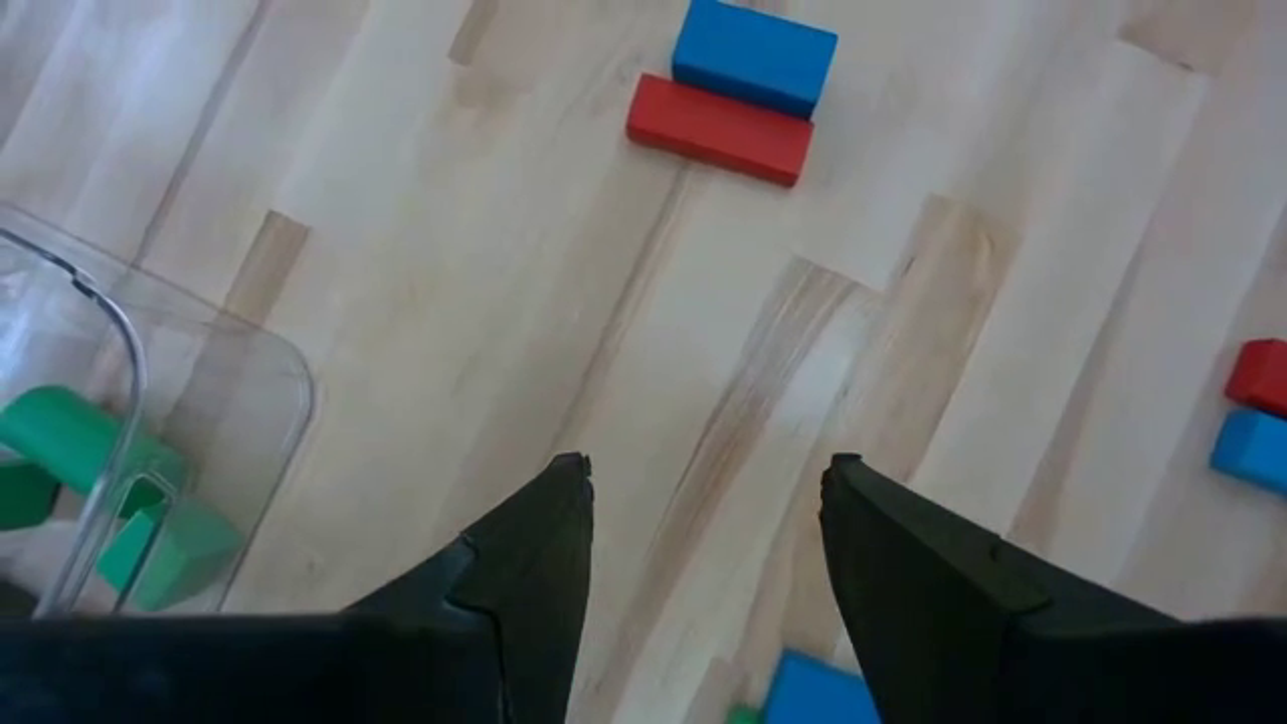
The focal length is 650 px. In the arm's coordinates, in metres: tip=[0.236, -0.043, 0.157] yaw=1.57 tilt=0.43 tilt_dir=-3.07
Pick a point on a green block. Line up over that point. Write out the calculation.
Green block: pixel (198, 539)
Where the gripper would land: (687, 446)
Offset right in the image: about -0.202 m
Offset up in the image: about -0.039 m
Image right, in the arm's axes = (cos(yaw), sin(yaw)) = (cos(1.57), sin(1.57)) = (0.001, 1.000)
Image up, in the arm's axes = (-sin(yaw), cos(yaw)) = (-1.000, 0.001)
Move = offset right * image right + offset up * image up = -0.202 * (0.001, 1.000) + (-0.039) * (-1.000, 0.001) = (0.039, -0.202) m
Target = tip + move = (0.236, -0.043) + (0.039, -0.202) = (0.275, -0.245) m
Length of the move = sqrt(0.039^2 + (-0.202)^2) = 0.206 m
Already lined up (within 0.02 m)? 0.206 >= 0.02, so no
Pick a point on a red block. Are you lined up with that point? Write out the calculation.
Red block: pixel (690, 121)
Where the gripper would land: (687, 446)
Offset right in the image: about 0.001 m
Offset up in the image: about 0.133 m
Image right, in the arm's axes = (cos(yaw), sin(yaw)) = (cos(1.57), sin(1.57)) = (0.001, 1.000)
Image up, in the arm's axes = (-sin(yaw), cos(yaw)) = (-1.000, 0.001)
Move = offset right * image right + offset up * image up = 0.001 * (0.001, 1.000) + 0.133 * (-1.000, 0.001) = (-0.133, 0.001) m
Target = tip + move = (0.236, -0.043) + (-0.133, 0.001) = (0.103, -0.042) m
Length of the move = sqrt((-0.133)^2 + 0.001^2) = 0.133 m
Lined up (within 0.02 m)? 0.133 >= 0.02, so no
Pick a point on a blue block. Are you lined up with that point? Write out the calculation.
Blue block: pixel (753, 57)
Where the gripper would land: (687, 446)
Offset right in the image: about 0.025 m
Offset up in the image: about 0.152 m
Image right, in the arm's axes = (cos(yaw), sin(yaw)) = (cos(1.57), sin(1.57)) = (0.001, 1.000)
Image up, in the arm's axes = (-sin(yaw), cos(yaw)) = (-1.000, 0.001)
Move = offset right * image right + offset up * image up = 0.025 * (0.001, 1.000) + 0.152 * (-1.000, 0.001) = (-0.152, 0.025) m
Target = tip + move = (0.236, -0.043) + (-0.152, 0.025) = (0.084, -0.018) m
Length of the move = sqrt((-0.152)^2 + 0.025^2) = 0.154 m
Lined up (within 0.02 m)? 0.154 >= 0.02, so no
